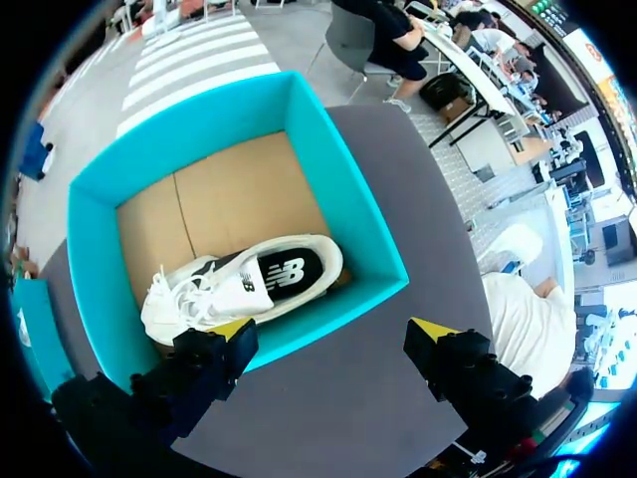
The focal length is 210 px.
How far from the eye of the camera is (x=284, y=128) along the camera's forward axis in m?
0.321

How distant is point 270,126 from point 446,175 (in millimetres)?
1635

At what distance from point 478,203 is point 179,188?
2.086 metres

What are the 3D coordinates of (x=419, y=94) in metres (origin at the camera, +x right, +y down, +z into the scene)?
(0.909, -1.575, 1.630)

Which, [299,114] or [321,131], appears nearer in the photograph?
[321,131]

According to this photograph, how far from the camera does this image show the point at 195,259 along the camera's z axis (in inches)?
10.40

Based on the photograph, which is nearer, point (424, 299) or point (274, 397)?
point (274, 397)

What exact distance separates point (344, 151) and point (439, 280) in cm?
31.7

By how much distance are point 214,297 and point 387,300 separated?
10.55 inches

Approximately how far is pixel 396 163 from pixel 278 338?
0.382 metres

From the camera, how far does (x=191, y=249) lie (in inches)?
10.36

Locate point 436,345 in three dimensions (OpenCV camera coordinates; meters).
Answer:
(0.044, 0.043, 0.074)

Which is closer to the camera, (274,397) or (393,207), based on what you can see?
(274,397)

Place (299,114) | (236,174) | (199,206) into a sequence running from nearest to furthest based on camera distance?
1. (299,114)
2. (199,206)
3. (236,174)

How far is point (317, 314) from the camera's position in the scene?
0.715ft

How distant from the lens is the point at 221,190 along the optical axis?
0.287m

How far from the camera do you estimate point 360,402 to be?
301mm

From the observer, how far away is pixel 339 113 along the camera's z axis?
381 millimetres

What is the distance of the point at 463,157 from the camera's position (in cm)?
162.2

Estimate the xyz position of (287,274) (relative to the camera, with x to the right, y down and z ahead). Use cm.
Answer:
(-5.6, 3.6, 25.5)

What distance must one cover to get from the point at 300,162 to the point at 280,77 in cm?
14.9

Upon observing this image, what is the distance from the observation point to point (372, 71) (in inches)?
34.37

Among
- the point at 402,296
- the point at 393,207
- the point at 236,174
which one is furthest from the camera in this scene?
the point at 393,207
